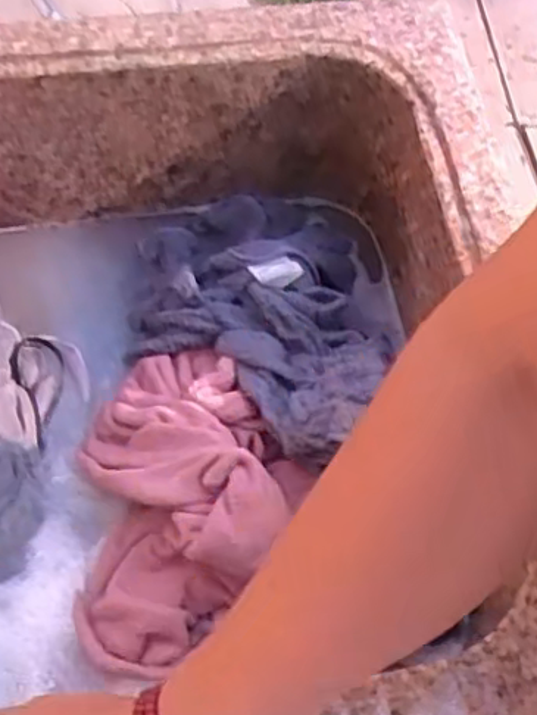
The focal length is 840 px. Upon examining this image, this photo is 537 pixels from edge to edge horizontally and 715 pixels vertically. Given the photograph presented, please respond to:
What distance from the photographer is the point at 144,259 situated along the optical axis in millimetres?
692

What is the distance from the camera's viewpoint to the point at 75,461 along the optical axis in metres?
0.590

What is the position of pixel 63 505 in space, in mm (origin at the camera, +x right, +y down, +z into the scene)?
(-142, 104, 583)

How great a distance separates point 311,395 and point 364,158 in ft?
0.693

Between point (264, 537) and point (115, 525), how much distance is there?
0.397ft

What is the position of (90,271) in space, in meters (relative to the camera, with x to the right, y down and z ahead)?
(-0.142, -0.067, 0.698)

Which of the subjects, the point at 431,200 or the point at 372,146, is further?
the point at 372,146

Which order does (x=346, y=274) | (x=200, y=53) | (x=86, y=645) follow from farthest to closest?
1. (x=346, y=274)
2. (x=200, y=53)
3. (x=86, y=645)

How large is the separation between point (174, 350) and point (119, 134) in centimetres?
15.8

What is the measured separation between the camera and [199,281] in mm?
633

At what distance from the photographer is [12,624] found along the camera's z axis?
53.6 cm

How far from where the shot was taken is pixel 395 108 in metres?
0.612

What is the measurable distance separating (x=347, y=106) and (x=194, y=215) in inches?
5.90

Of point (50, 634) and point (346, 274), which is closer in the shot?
point (50, 634)

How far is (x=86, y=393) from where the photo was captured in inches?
24.80

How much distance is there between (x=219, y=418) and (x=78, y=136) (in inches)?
9.02

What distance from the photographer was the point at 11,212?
0.674m

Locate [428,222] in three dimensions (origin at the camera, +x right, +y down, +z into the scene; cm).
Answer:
(10.8, -8.8, 57.8)

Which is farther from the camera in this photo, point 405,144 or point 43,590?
point 405,144

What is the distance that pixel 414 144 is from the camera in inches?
23.70

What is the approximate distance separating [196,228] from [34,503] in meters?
0.258

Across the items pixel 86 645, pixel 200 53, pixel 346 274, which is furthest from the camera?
pixel 346 274

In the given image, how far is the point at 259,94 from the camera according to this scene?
2.067 ft
